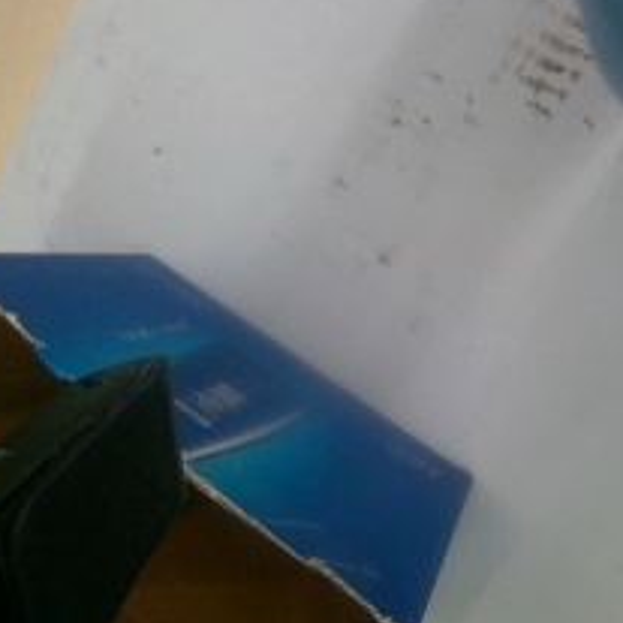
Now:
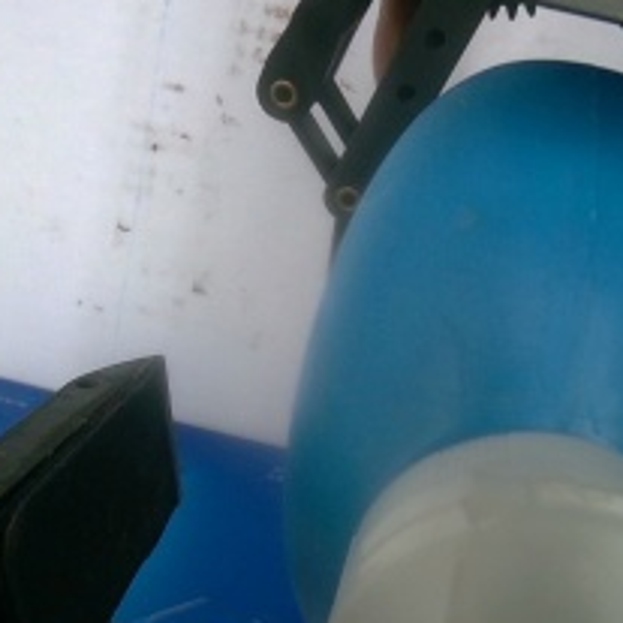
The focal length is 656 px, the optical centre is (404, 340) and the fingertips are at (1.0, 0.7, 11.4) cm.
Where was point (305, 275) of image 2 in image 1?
[487, 278]
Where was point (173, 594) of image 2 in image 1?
[298, 510]
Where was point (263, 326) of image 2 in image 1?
[428, 312]
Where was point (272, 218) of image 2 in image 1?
[476, 218]
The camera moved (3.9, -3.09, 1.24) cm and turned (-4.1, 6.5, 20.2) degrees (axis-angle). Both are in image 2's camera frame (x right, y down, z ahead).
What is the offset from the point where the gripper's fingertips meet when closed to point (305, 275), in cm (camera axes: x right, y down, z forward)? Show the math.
Match in image 1: (487, 278)
Lens distortion: small
Corrected for the turn = (487, 278) rotated by (4.1, -6.5, -20.2) degrees = (379, 220)
Shift in x = 379 − 305 = 74 px
Pixels from centre = 379 − 404 = -25 px
Depth = (focal length × move right − pixels from centre × move ahead) ÷ shift = (656 × 3.9 − (-25) × 1.24) ÷ 74 = (2558.4 − (-31)) ÷ 74 = 2589.4 ÷ 74 = 35.0 cm
Right of the camera = (x − centre x) × depth ÷ focal length = (305 − 404) × 35.0 ÷ 656 = -5.3 cm
Down from the camera = (y − centre y) × depth ÷ focal length = (275 − 340) × 35.0 ÷ 656 = -3.5 cm
From the fingertips = (right, down, depth) − fingertips = (-5.3, -3.5, 35.0) − (1.0, 0.7, 11.4) = (-6.3, -4.2, 23.6) cm
Between the fingers? no
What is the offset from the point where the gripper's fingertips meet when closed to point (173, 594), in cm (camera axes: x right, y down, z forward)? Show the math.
Match in image 1: (298, 510)
Lens distortion: small
Corrected for the turn = (298, 510) rotated by (4.1, -6.5, -20.2) degrees = (282, 503)
Shift in x = 282 − 173 = 109 px
Pixels from centre = 282 − 404 = -122 px
Depth = (focal length × move right − pixels from centre × move ahead) ÷ shift = (656 × 3.9 − (-122) × 1.24) ÷ 109 = (2558.4 − (-151.28)) ÷ 109 = 2709.68 ÷ 109 = 24.9 cm
Right of the camera = (x − centre x) × depth ÷ focal length = (173 − 404) × 24.9 ÷ 656 = -8.8 cm
Down from the camera = (y − centre y) × depth ÷ focal length = (594 − 340) × 24.9 ÷ 656 = 9.6 cm
From the fingertips = (right, down, depth) − fingertips = (-8.8, 9.6, 24.9) − (1.0, 0.7, 11.4) = (-9.8, 8.9, 13.5) cm
Between the fingers? no
